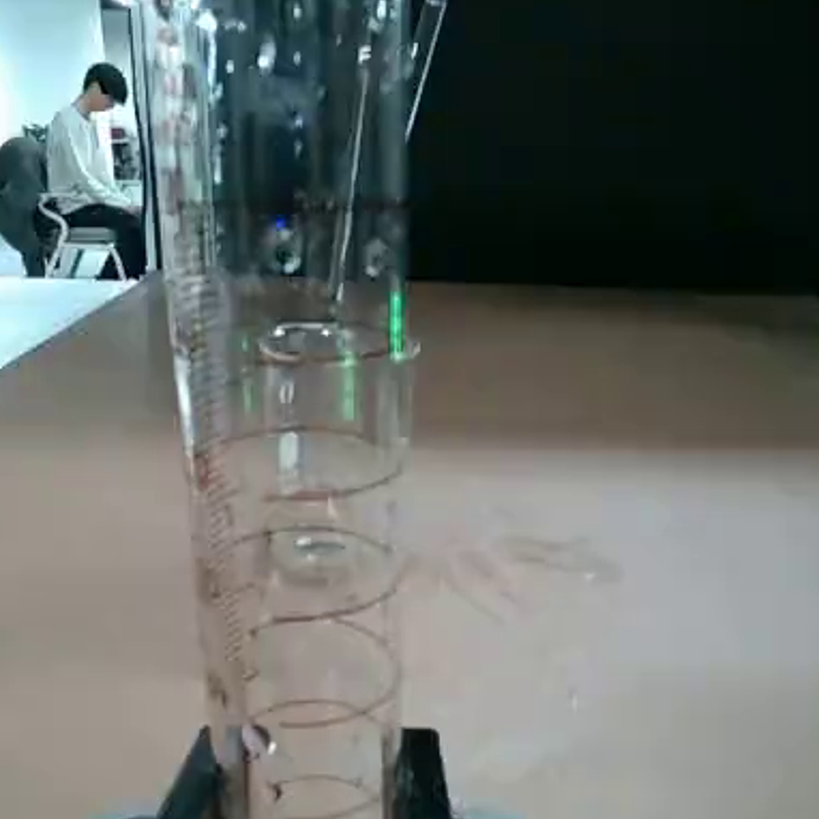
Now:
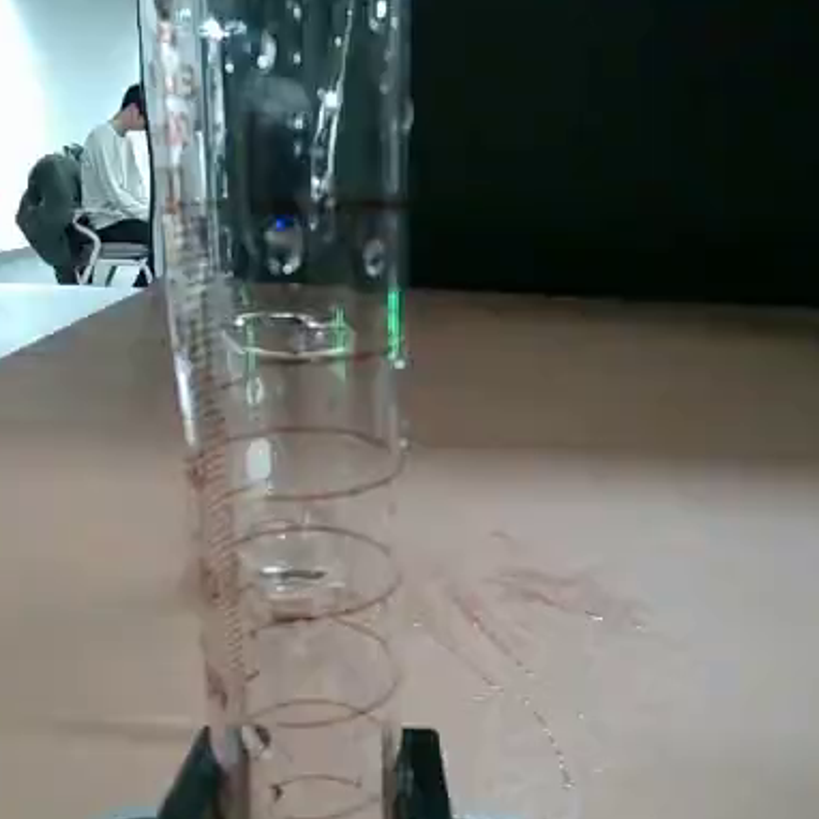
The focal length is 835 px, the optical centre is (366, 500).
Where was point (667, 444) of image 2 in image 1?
[640, 429]
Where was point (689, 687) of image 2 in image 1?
[667, 629]
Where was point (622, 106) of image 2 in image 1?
[590, 106]
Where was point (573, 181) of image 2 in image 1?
[545, 177]
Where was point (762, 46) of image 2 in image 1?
[719, 51]
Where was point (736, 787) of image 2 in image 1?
[706, 702]
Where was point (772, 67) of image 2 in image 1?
[729, 71]
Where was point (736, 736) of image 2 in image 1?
[705, 665]
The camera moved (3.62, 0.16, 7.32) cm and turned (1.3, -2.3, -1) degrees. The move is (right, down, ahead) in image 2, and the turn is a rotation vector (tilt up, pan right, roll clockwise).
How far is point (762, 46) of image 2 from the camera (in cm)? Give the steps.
Match in image 1: (719, 51)
Lens distortion: small
With the camera's turn undone = (719, 51) rotated by (-1.3, 2.3, 1) degrees = (762, 74)
Shift in y = 74 - 46 = 28 px
Pixels from centre = 74 - 500 = -426 px
Depth = (focal length * move down - pixels from centre * move ahead) / shift = (835 * 0.16 - (-426) * 7.32) / 28 = (133.6 - (-3118.32)) / 28 = 3251.92 / 28 = 116.1 cm
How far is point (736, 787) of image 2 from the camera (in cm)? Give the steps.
Match in image 1: (706, 702)
Lens distortion: small
With the camera's turn undone = (706, 702) rotated by (-1.3, 2.3, 1) degrees = (744, 732)
Shift in y = 732 - 787 = -55 px
Pixels from centre = 732 - 500 = 232 px
Depth = (focal length * move down - pixels from centre * move ahead) / shift = (835 * 0.16 - 232 * 7.32) / (-55) = (133.6 - 1698.24) / (-55) = -1564.64 / (-55) = 28.4 cm
